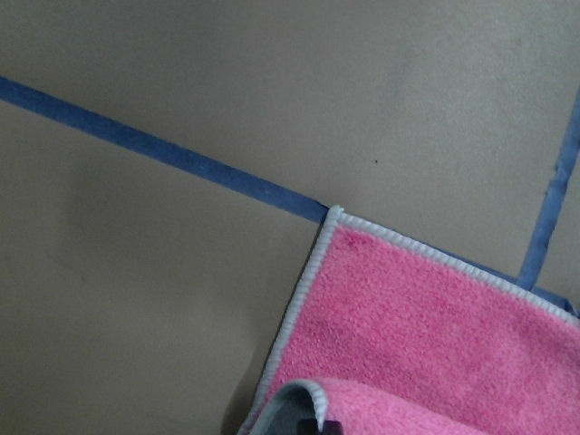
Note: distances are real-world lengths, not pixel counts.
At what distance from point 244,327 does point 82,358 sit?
0.08m

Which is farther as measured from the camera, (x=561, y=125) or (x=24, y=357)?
(x=561, y=125)

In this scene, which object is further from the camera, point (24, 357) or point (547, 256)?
point (547, 256)

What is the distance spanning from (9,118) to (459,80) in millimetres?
218

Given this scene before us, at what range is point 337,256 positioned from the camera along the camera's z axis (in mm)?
203

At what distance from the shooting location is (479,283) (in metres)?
0.21

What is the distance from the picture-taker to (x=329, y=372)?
202 mm

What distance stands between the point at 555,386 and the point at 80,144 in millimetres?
261

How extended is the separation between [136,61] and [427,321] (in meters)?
0.19

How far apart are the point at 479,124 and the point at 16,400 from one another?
0.26 meters

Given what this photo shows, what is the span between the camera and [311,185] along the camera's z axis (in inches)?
8.11

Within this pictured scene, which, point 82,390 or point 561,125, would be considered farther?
point 561,125

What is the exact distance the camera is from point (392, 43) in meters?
0.21

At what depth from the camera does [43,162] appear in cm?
19.6

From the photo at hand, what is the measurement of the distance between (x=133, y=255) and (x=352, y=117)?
0.12 metres

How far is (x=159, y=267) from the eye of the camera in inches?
7.86

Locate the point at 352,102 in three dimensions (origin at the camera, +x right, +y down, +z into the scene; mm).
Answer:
(31, -58, 208)

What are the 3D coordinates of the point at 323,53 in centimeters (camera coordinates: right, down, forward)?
(1.7, -8.2, 20.8)

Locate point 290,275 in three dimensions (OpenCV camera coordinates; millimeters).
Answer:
(0, 27, 205)

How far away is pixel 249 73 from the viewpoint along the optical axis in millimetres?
205

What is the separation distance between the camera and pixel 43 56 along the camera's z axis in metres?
0.20
